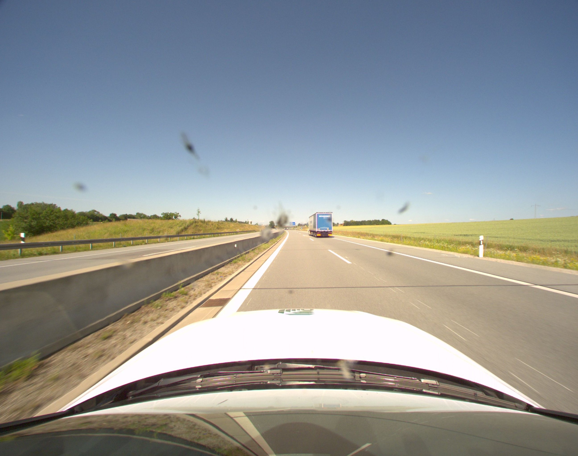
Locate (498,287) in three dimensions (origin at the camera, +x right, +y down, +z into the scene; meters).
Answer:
(5.01, 1.46, 5.29)

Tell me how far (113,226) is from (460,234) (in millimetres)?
67709

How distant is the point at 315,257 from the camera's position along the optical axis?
11062mm

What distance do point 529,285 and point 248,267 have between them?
8450mm

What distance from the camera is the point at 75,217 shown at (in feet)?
168

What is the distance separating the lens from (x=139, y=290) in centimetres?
421

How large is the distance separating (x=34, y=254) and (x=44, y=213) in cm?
5014

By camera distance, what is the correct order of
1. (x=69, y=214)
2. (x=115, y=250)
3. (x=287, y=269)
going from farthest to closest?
(x=69, y=214)
(x=115, y=250)
(x=287, y=269)

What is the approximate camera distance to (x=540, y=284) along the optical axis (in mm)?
5486

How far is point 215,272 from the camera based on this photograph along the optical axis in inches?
286

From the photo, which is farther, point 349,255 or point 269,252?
point 269,252

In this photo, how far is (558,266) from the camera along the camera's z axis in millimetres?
8750

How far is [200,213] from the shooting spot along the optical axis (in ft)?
219

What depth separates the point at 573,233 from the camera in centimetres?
3363

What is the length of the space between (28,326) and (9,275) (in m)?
7.62

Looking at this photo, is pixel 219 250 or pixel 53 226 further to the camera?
pixel 53 226

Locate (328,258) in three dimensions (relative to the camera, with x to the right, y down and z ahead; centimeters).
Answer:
(176, 157, 1076)

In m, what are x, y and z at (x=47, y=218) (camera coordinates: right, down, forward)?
(-51.57, -1.69, 45.39)

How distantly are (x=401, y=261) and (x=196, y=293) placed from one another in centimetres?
818

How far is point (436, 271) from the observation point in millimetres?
7263

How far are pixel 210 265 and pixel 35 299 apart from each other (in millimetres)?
4958

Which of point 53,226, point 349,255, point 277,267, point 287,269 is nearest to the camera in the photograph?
point 287,269
